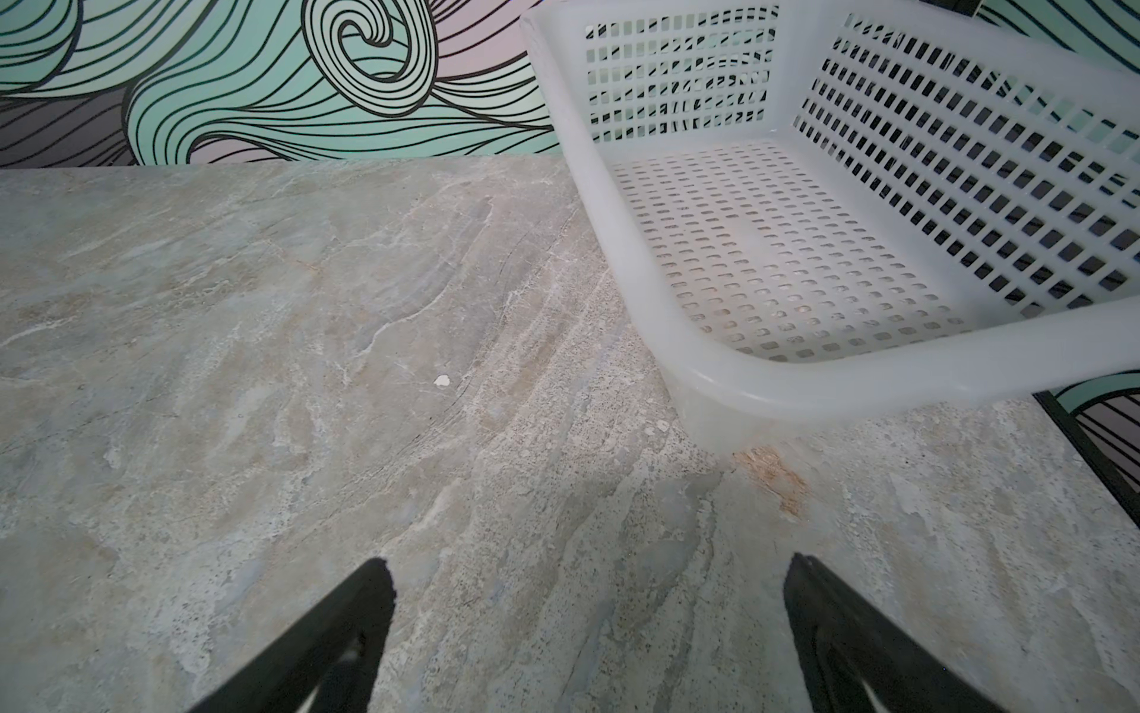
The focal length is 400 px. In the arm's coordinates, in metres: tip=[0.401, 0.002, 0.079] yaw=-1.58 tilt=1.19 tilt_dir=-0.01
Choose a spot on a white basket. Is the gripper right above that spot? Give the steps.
White basket: pixel (864, 382)
Going straight down, the gripper lands at: (576, 637)
Error right in the picture ~ 0.069 m
Error up in the picture ~ 0.035 m
Picture right, in the arm's axes = (cos(yaw), sin(yaw)) = (cos(-1.58), sin(-1.58)) = (-0.009, -1.000)
Picture up, in the arm's axes = (-sin(yaw), cos(yaw)) = (1.000, -0.009)
Move = error right * picture right + error up * picture up = 0.069 * (-0.009, -1.000) + 0.035 * (1.000, -0.009) = (0.034, -0.069) m
Target = tip + move = (0.401, 0.002) + (0.034, -0.069) = (0.435, -0.067) m
Distance to move = sqrt(0.034**2 + (-0.069)**2) = 0.077 m
Lined up (within 0.02 m)? 0.077 >= 0.02, so no
